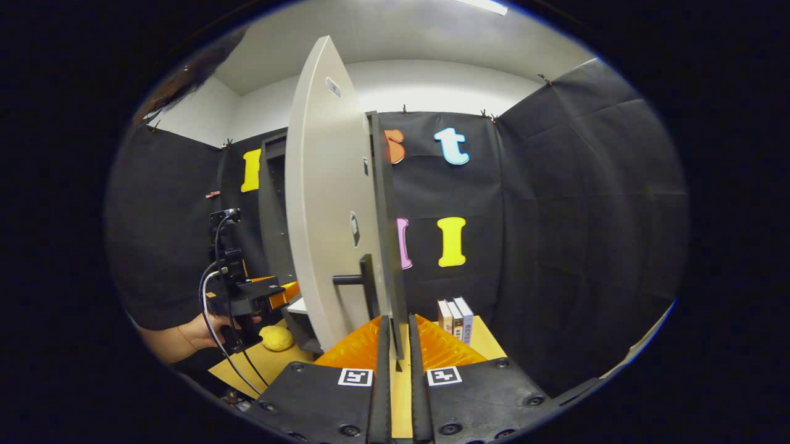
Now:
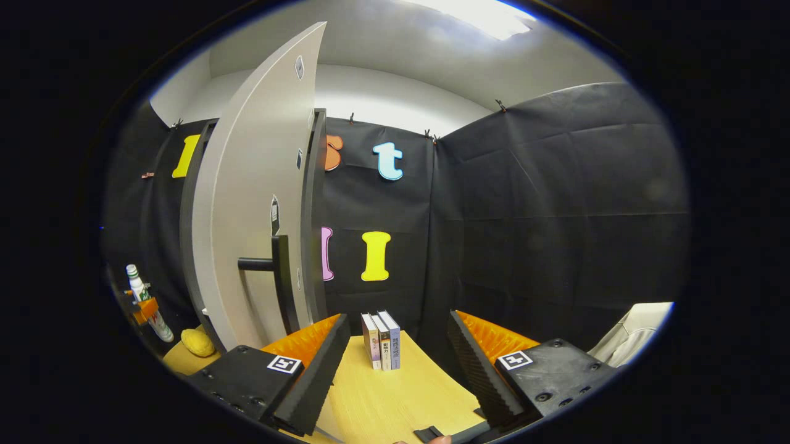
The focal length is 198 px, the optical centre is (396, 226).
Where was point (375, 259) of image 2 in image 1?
[451, 245]
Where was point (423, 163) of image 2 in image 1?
[487, 144]
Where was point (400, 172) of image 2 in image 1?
[466, 156]
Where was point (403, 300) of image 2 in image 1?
[479, 284]
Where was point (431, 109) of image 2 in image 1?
[480, 89]
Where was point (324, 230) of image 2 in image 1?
[400, 221]
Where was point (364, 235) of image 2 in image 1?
[439, 222]
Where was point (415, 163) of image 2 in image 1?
[479, 145]
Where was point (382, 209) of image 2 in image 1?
[454, 194]
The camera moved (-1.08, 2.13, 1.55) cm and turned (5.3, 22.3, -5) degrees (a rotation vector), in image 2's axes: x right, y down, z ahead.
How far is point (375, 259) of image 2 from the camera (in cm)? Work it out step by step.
Same point in image 1: (451, 245)
Lens distortion: small
With the camera's turn undone = (451, 245) rotated by (-5.3, -22.3, 5) degrees = (370, 264)
Shift in x = 370 - 375 = -5 px, too small to triangulate
Depth by eye ~ 105.2 cm
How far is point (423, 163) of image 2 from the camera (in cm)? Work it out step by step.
Same point in image 1: (487, 144)
Lens distortion: too large to triangulate
Depth by eye ~ 119.3 cm
